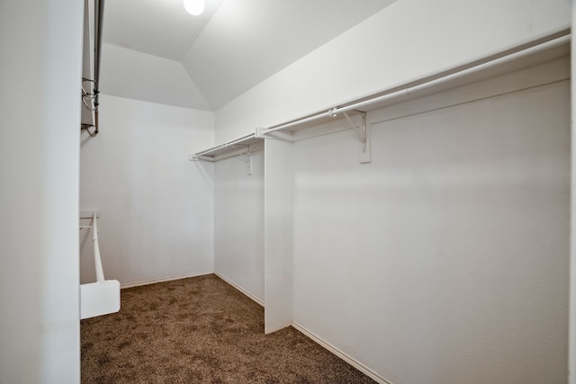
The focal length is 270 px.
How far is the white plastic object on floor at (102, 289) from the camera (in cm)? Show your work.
Edges: (93, 210), (93, 317)
True size ≈ 33.7 cm
Size in pixels = 317 - 210 = 107 px
Distance = focal length * true size / size in pixels = 270 * 33.7 / 107 = 85.0 cm
